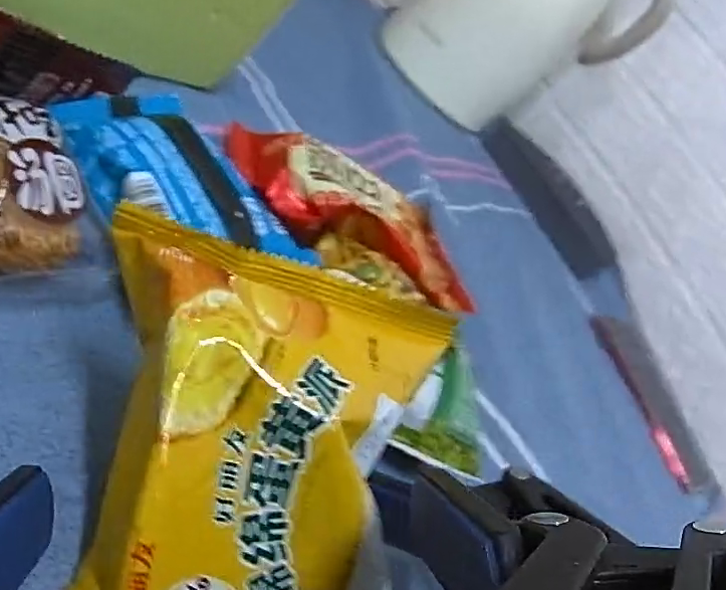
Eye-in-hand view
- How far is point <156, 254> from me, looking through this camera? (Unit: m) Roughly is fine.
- Point <156, 254> lies at roughly 0.16 m from the camera.
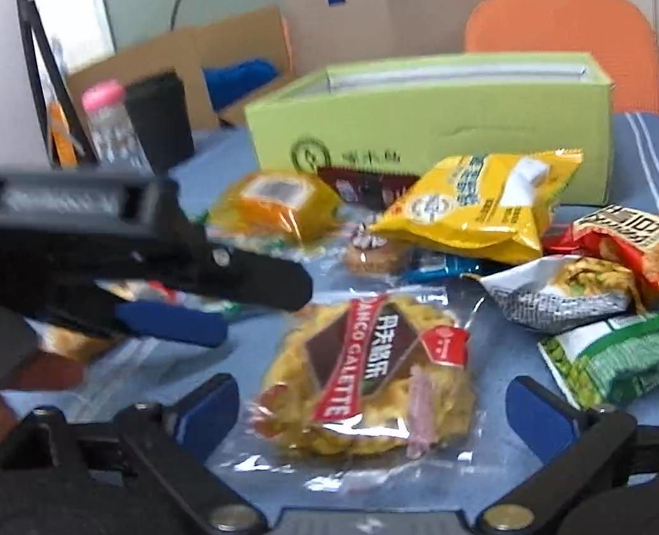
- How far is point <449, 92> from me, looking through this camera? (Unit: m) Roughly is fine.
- Point <449, 92> lies at roughly 0.30 m from the camera.
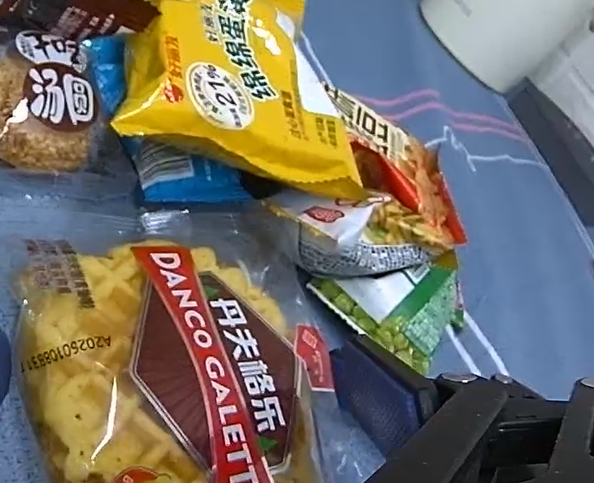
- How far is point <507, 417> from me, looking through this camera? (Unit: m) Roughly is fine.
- Point <507, 417> lies at roughly 0.10 m from the camera.
